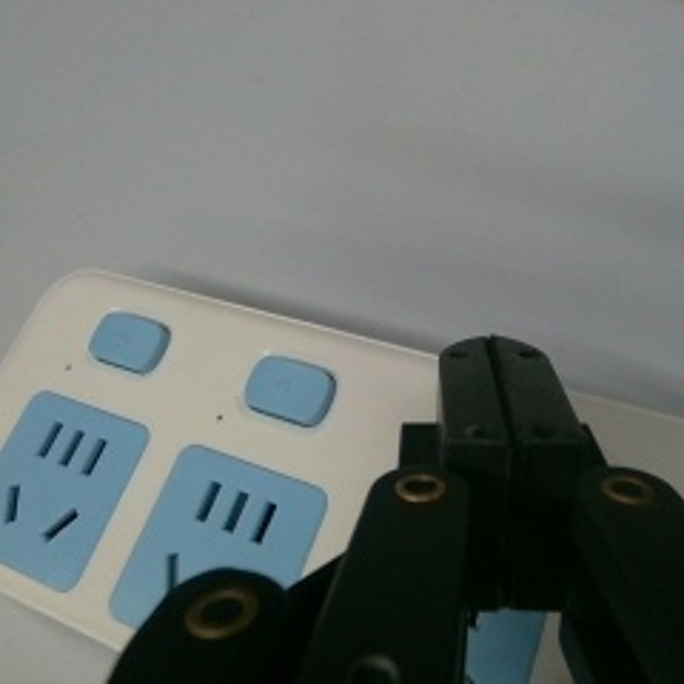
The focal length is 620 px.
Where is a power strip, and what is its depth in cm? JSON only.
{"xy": [175, 446], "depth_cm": 12.5}
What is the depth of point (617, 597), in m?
0.06
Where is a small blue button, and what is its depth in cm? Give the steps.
Pixel: (129, 343)
Edge pixels: (121, 365), (138, 316)
Apparent span = √((138 - 121)² + (365 - 316)²) = 52 px
Physical span ≈ 1.2 cm
Depth = focal length × physical span / apparent span = 620 × 1.2 / 52 = 14.3 cm
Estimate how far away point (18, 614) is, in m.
0.15
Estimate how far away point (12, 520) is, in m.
0.13
